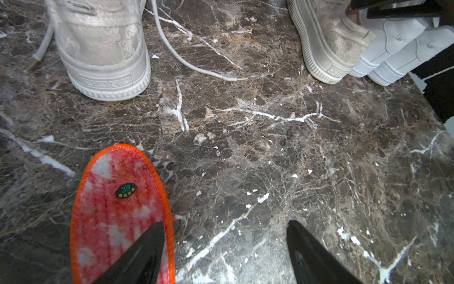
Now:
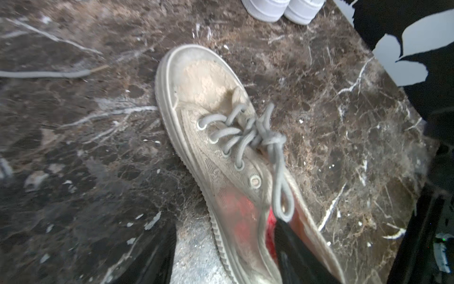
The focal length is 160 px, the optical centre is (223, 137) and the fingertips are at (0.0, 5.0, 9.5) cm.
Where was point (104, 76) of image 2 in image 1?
[242, 84]
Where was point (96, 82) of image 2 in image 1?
[237, 87]
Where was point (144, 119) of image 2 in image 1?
[263, 122]
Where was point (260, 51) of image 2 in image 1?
[346, 97]
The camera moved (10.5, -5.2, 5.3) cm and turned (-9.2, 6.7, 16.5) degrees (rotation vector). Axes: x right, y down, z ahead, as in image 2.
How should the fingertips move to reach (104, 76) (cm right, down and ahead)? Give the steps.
In image 1: (242, 84)
Lens distortion: small
Corrected for the turn = (242, 84) rotated by (9.2, -6.7, -16.5) degrees = (203, 53)
Shift in x = 203 − 104 = 99 px
Pixels from centre = 203 − 223 = -20 px
Depth = (focal length × move right − pixels from centre × move ahead) ÷ shift = (160 × 10.5 − (-20) × 5.3) ÷ 99 = (1680 − (-106)) ÷ 99 = 1786 ÷ 99 = 18.0 cm
Right of the camera ≈ -13.3 cm
Down from the camera ≈ -6.5 cm
From the fingertips = (right, down, depth) − fingertips = (-13.3, -6.5, 18.0) − (0.0, 5.0, 9.5) = (-13.3, -11.5, 8.5) cm
Would the fingertips close on that exact spot? no
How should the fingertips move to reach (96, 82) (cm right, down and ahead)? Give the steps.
In image 1: (237, 87)
Lens distortion: small
Corrected for the turn = (237, 87) rotated by (9.2, -6.7, -16.5) degrees = (199, 58)
Shift in x = 199 − 96 = 103 px
Pixels from centre = 199 − 223 = -24 px
Depth = (focal length × move right − pixels from centre × move ahead) ÷ shift = (160 × 10.5 − (-24) × 5.3) ÷ 103 = (1680 − (-127.2)) ÷ 103 = 1807.2 ÷ 103 = 17.5 cm
Right of the camera ≈ -13.9 cm
Down from the camera ≈ -5.7 cm
From the fingertips = (right, down, depth) − fingertips = (-13.9, -5.7, 17.5) − (0.0, 5.0, 9.5) = (-13.9, -10.7, 8.0) cm
Would the fingertips close on that exact spot? no
